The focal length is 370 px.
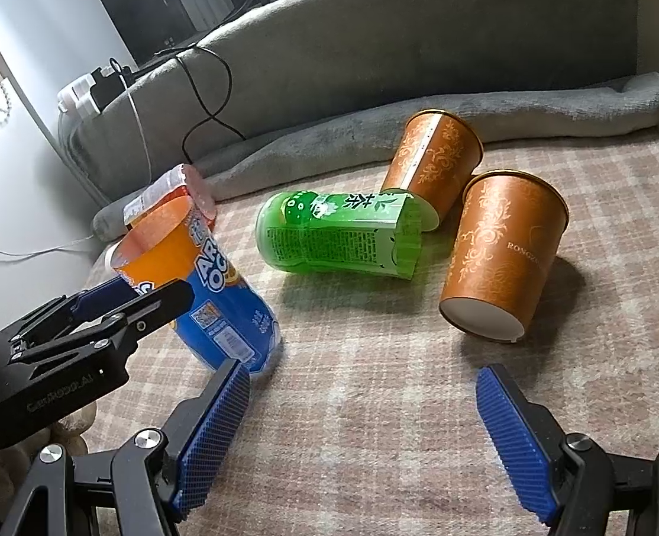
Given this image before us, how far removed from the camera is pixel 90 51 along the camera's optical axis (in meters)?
0.560

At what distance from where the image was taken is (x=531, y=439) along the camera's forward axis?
0.234 ft

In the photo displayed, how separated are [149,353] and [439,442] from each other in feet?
0.935

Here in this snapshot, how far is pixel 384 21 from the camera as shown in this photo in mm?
302

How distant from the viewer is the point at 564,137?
0.288 m

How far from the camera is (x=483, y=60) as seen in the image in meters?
0.307

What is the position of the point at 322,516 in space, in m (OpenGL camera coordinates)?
(-0.007, -0.138, -0.170)

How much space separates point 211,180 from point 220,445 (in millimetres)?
415

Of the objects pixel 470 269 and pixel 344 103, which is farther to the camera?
pixel 344 103

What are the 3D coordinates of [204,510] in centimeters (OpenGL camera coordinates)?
(-8.8, -16.1, -19.5)

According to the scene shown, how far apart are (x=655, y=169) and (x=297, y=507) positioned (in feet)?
1.259

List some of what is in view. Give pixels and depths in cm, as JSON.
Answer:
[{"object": "green tea carton", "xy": [339, 240], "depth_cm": 24.6}]

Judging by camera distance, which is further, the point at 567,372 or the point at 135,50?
the point at 135,50

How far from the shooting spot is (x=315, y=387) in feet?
0.757

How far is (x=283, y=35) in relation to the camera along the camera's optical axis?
0.333 m

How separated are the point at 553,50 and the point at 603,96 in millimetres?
73

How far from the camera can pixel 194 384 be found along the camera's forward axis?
27.5 centimetres

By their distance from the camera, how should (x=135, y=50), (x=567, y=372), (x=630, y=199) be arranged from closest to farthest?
(x=567, y=372) → (x=630, y=199) → (x=135, y=50)
